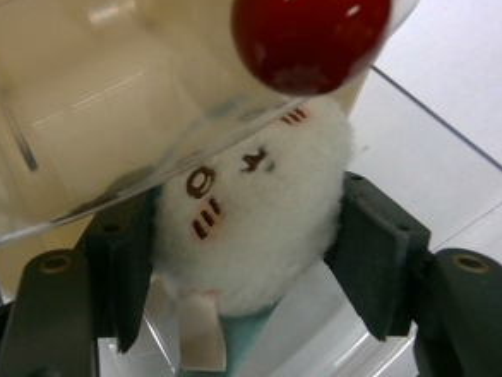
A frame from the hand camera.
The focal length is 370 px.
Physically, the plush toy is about 4.5 cm in length.
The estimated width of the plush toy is 3.0 cm.
